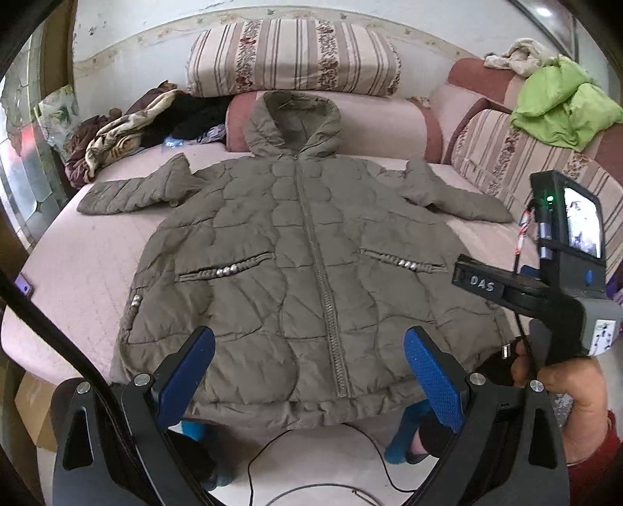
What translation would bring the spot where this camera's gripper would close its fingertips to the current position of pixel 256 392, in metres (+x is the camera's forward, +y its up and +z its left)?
(0.069, -0.091, 0.051)

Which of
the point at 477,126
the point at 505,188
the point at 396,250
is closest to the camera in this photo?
the point at 396,250

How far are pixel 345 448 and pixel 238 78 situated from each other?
1.165 m

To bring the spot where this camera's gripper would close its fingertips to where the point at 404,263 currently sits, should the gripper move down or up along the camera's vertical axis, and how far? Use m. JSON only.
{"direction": "up", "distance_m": 0.030}

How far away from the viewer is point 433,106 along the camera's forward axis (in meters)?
0.825

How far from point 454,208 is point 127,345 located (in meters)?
0.689

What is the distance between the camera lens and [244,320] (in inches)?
10.34

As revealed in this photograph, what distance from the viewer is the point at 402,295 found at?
31.2 cm

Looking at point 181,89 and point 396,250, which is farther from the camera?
point 181,89

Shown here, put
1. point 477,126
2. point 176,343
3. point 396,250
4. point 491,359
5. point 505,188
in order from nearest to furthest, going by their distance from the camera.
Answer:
1. point 176,343
2. point 491,359
3. point 396,250
4. point 505,188
5. point 477,126

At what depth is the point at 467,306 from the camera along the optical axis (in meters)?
0.295

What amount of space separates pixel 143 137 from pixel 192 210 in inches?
25.08

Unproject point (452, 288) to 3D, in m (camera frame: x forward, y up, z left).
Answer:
(0.318, -0.043, -0.217)

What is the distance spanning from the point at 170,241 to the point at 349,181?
0.414 meters

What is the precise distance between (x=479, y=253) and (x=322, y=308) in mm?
414

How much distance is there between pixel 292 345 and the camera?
246 millimetres

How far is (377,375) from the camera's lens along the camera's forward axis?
21.8 centimetres

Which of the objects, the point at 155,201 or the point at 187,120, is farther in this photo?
the point at 187,120

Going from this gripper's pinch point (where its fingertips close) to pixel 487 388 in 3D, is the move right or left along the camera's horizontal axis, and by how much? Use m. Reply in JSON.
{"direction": "right", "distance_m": 0.061}

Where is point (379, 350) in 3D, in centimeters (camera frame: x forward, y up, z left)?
(24.3, -9.9, -7.6)

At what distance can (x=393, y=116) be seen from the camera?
73.4cm

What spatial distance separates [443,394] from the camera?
2.65 inches

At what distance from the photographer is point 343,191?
0.496 metres

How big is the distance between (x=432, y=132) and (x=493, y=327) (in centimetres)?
82.9

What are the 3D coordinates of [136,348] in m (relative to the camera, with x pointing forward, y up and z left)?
(0.193, -0.094, 0.186)

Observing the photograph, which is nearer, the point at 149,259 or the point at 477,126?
the point at 149,259

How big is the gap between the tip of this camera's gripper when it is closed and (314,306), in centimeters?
16.2
